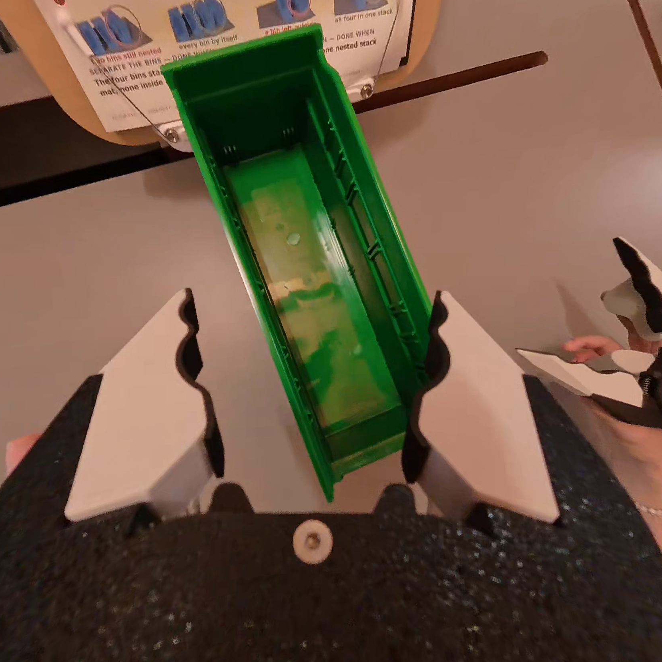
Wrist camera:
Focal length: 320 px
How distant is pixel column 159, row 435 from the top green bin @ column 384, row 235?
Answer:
~18.9 cm
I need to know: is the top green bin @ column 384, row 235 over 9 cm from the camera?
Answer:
yep
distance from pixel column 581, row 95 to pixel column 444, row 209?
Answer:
~26.6 cm
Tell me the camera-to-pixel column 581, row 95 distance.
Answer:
~45.9 cm
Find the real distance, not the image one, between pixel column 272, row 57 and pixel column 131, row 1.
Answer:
~11.6 cm
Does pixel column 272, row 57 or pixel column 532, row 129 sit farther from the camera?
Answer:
pixel column 532, row 129
